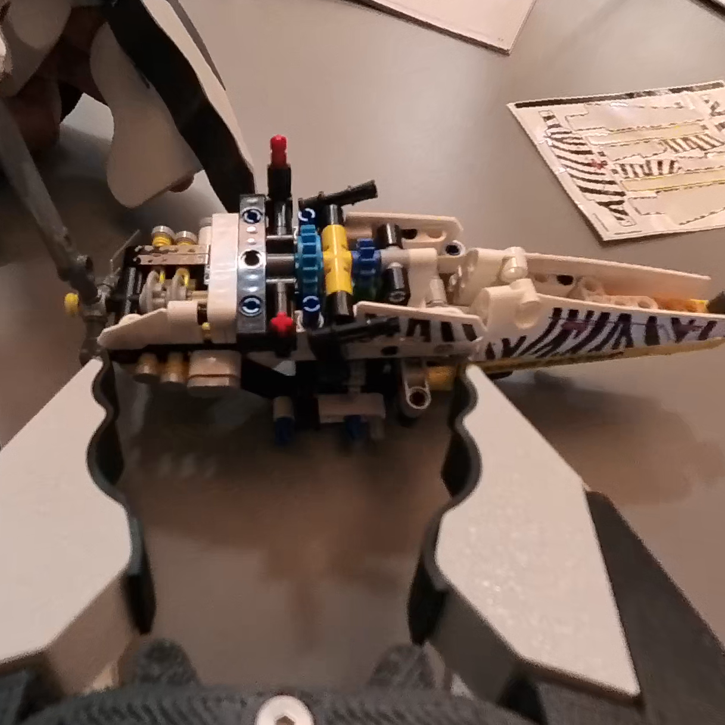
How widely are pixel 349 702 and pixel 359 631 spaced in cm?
10.6

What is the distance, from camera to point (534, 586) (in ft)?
0.23

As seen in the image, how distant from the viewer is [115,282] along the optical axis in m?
0.15

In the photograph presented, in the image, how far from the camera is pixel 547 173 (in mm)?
275

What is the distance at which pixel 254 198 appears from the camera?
0.15 metres

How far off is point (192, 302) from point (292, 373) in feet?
0.13

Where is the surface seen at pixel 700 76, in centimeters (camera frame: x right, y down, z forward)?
(20.2, -17.4, 34.9)

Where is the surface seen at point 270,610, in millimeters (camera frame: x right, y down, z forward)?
(-30, 78, 142)

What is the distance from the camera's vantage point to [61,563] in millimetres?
63

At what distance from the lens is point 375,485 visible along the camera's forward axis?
0.557 ft

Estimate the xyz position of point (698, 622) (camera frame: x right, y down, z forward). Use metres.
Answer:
(0.044, 0.035, 0.070)

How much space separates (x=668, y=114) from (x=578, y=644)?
0.34 meters

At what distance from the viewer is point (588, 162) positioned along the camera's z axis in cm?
28.6

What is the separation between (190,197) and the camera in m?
0.22

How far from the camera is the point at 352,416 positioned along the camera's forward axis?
160mm
